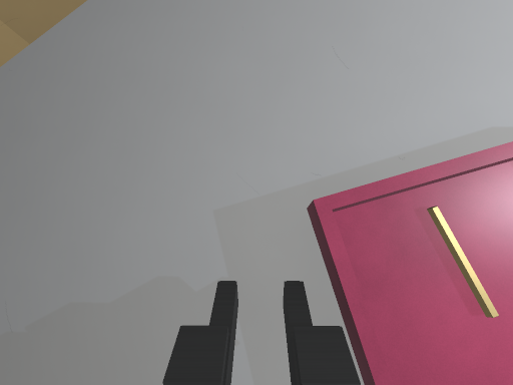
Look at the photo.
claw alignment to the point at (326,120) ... Right 2 inches / up 3 inches
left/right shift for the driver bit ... Right 5 inches
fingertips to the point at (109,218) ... 5 inches
